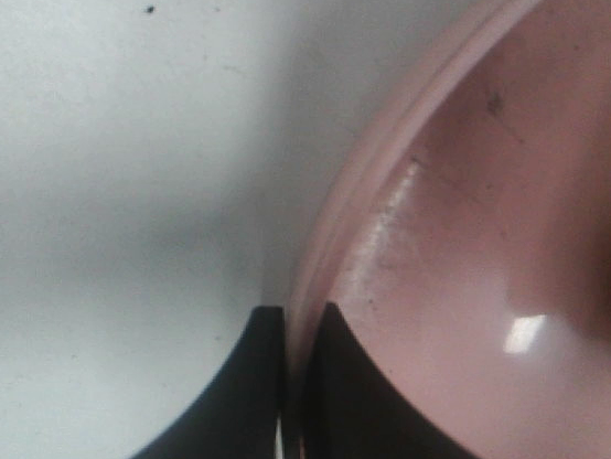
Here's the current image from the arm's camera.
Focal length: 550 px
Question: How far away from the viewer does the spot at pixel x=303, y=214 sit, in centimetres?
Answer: Approximately 12.4 cm.

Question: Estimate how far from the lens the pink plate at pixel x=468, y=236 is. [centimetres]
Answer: Approximately 12.2 cm.

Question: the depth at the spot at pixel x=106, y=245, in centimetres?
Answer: Approximately 11.6 cm.

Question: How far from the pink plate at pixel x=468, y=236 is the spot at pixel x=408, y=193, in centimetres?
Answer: Approximately 1.9 cm.

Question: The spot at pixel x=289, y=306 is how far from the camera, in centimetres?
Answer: Approximately 13.0 cm.

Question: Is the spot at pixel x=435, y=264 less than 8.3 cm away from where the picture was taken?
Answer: No.

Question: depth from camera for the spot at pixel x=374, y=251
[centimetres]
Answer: Approximately 11.7 cm.

